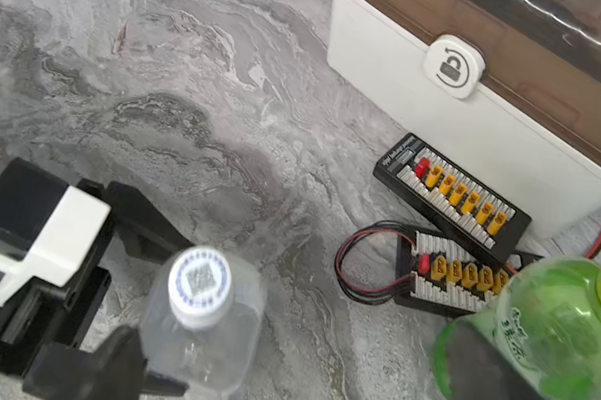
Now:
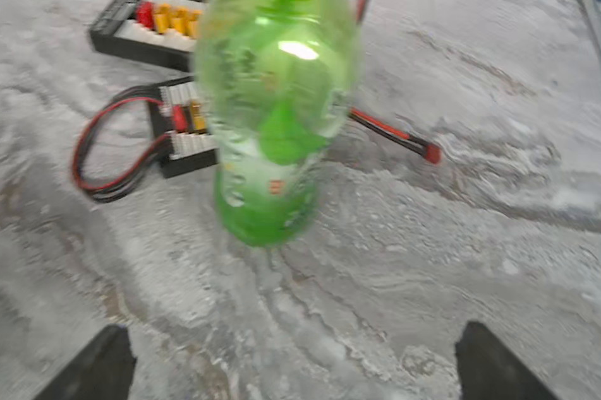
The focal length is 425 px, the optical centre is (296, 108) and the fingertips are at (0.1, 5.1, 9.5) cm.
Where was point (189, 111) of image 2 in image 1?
[432, 261]
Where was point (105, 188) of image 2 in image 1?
[356, 289]
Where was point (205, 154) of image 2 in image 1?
[433, 304]
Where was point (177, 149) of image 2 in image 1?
[416, 289]
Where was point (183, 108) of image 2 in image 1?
[429, 257]
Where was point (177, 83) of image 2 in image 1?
[428, 233]
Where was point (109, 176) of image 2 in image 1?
[358, 279]
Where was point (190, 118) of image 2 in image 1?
[431, 267]
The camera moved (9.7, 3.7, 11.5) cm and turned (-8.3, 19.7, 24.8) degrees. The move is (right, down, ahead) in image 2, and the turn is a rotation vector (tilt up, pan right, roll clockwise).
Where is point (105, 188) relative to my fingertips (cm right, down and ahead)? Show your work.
Match in image 1: (356, 289)
Lens distortion: small
Corrected for the turn = (356, 289) rotated by (8.3, -19.7, -24.8) degrees = (267, 211)
Parallax in x = 267 - 105 = 162 px
Pixels from centre = 267 - 296 = -29 px
Depth = (focal length * move right - pixels from centre * move ahead) / parallax = (425 * 9.7 - (-29) * 11.5) / 162 = (4122.5 - (-333.5)) / 162 = 4456 / 162 = 27.5 cm
Right of the camera: about -12.4 cm
Down from the camera: about 4.8 cm
Offset = (right, down, depth) - fingertips = (-12.4, 4.8, 27.5) - (0.1, 5.1, 9.5) = (-12.5, -0.3, 18.0) cm
Between the fingers? no
